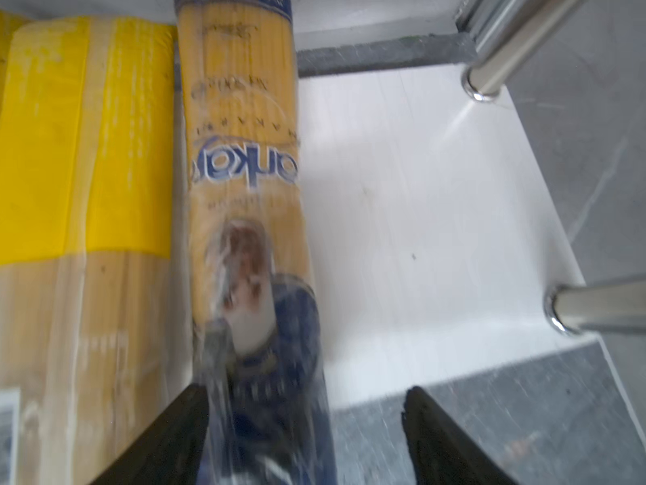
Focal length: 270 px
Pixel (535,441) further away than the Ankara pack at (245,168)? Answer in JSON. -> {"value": true}
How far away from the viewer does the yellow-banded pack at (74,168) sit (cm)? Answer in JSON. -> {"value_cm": 11.9}
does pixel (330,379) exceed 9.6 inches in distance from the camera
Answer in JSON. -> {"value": false}
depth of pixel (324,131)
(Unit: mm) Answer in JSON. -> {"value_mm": 184}
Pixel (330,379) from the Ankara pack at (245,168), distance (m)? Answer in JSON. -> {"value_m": 0.114}
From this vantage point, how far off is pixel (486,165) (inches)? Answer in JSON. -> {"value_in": 7.8}
